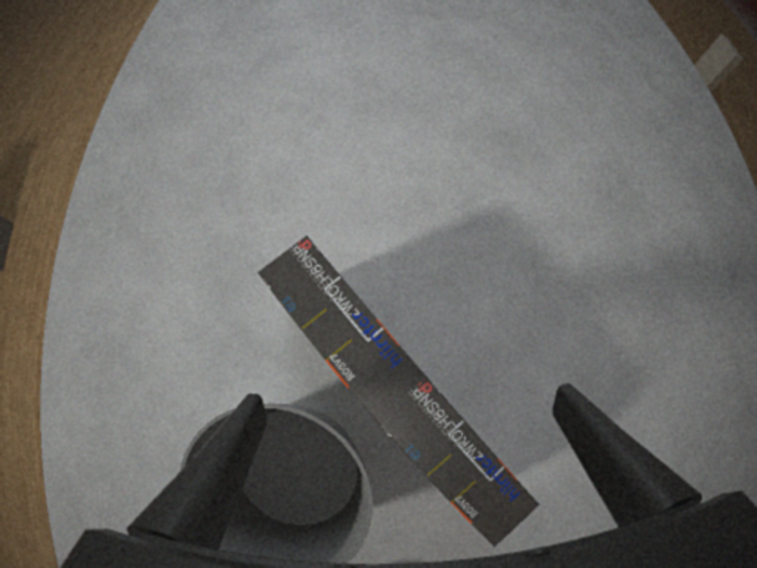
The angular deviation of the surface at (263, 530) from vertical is 4 degrees.
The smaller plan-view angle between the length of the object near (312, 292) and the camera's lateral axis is 50 degrees.
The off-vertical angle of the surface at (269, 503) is 90 degrees.
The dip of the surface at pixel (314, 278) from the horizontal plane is 0 degrees.
